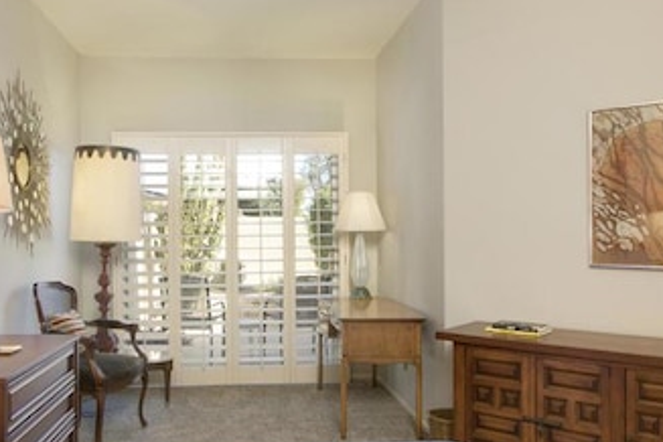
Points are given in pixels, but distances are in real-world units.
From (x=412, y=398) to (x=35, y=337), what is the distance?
8.69 feet

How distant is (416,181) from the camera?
3.87 meters

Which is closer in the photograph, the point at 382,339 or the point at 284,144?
the point at 382,339

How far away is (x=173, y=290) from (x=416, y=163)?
2230mm

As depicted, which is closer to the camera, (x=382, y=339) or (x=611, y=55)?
(x=611, y=55)

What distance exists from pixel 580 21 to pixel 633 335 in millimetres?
1588

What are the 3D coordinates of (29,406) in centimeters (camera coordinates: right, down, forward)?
(-112, 68, 185)

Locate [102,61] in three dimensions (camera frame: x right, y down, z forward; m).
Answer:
(-1.99, -1.36, 4.54)

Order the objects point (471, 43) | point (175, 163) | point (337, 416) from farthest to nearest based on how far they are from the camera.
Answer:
point (175, 163), point (337, 416), point (471, 43)

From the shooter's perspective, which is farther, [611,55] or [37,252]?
[37,252]

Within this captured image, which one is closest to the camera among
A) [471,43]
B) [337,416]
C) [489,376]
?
[489,376]

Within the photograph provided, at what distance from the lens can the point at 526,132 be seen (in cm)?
310

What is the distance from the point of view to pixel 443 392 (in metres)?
3.52

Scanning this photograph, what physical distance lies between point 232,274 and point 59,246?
139cm

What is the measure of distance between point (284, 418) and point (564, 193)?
230 cm

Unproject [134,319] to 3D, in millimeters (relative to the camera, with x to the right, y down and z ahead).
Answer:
(-1675, 836, 4380)

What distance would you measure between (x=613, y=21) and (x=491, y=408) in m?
1.99

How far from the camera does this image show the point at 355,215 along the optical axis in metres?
4.26

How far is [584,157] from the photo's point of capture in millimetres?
2964

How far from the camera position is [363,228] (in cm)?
425

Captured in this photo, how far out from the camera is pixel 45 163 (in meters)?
3.60

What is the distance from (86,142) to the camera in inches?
177

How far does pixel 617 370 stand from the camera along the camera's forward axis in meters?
2.41
